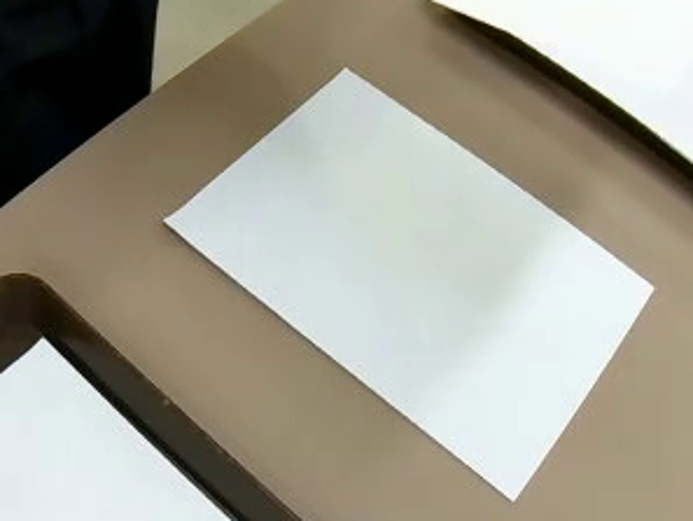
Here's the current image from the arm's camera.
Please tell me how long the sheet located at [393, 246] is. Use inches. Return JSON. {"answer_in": 11.4}
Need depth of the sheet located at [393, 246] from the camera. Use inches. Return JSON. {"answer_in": 22.8}
